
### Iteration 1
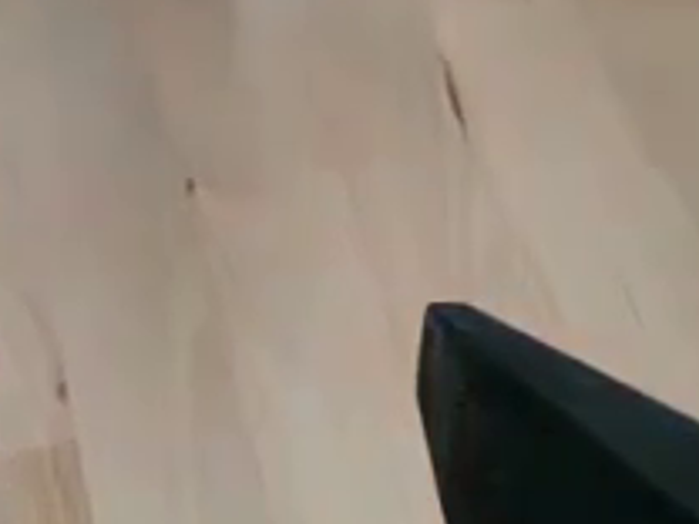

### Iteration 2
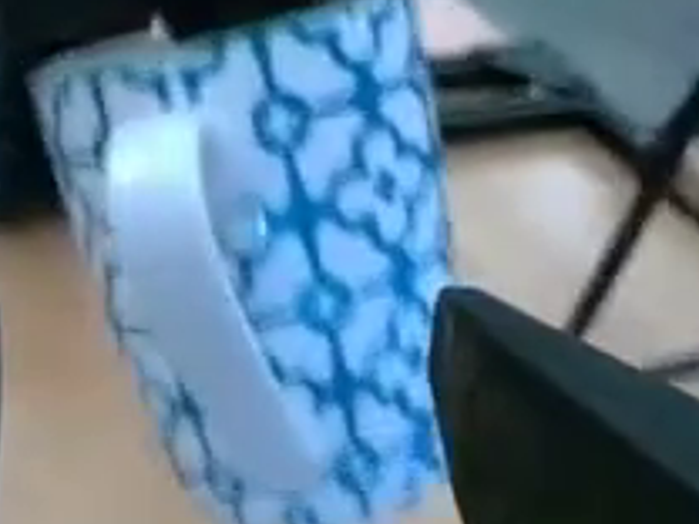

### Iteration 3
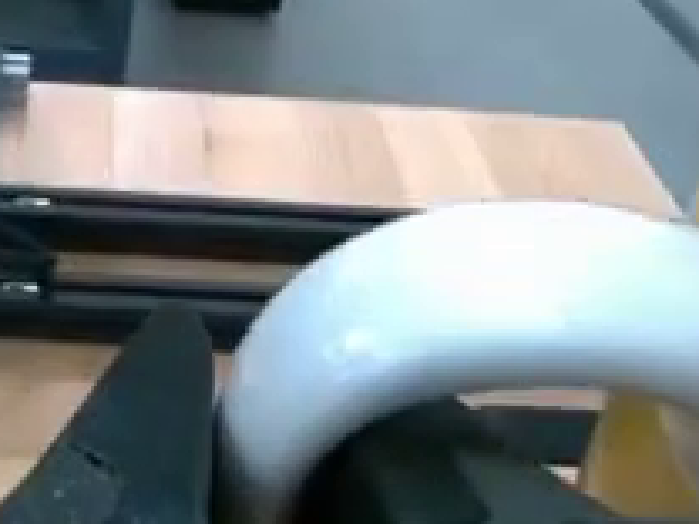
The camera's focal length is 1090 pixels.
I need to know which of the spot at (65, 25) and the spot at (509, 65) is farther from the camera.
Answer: The spot at (509, 65)
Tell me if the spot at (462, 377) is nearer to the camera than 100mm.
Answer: Yes
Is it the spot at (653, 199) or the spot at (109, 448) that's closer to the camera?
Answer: The spot at (109, 448)
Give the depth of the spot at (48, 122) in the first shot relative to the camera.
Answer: Roughly 337mm
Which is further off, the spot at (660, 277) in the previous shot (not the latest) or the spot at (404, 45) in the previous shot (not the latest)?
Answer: The spot at (660, 277) in the previous shot (not the latest)
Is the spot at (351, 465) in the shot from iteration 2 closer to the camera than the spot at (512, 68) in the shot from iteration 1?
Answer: Yes
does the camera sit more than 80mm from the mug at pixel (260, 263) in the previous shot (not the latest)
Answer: Yes
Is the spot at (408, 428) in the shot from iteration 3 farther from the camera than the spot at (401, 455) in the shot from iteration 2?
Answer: No
